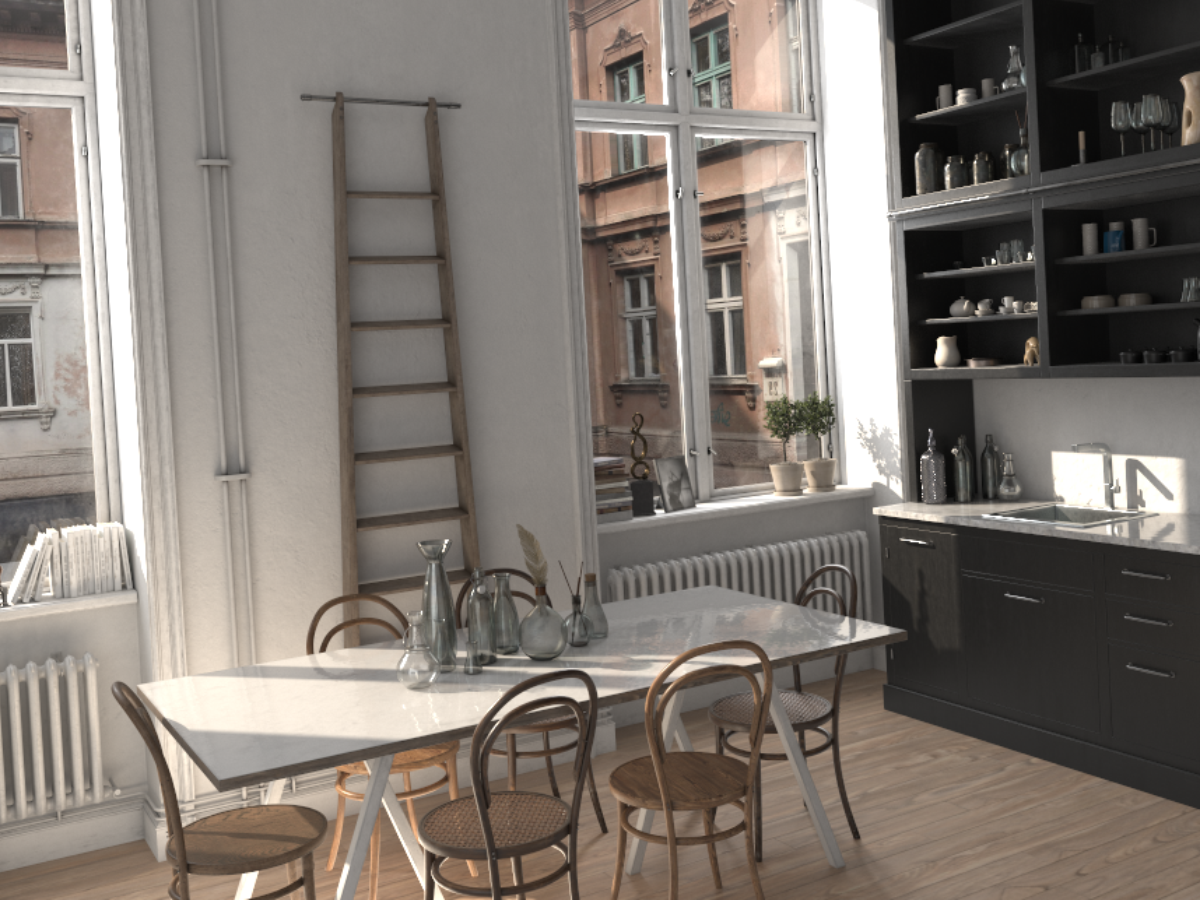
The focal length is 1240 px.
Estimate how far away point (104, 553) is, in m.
4.723
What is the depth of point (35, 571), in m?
4.540
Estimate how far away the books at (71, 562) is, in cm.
464.3
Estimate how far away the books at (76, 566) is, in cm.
466.2
